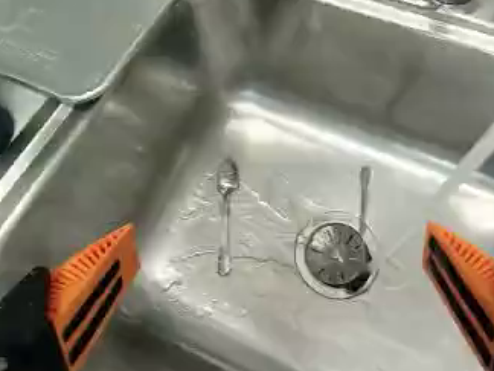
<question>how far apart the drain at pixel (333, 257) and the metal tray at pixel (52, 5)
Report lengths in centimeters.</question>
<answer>44.9</answer>
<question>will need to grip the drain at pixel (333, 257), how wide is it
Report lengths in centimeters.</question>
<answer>9.7</answer>
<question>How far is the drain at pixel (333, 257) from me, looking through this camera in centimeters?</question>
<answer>48.8</answer>
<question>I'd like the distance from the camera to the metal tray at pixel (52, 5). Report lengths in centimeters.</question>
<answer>38.7</answer>
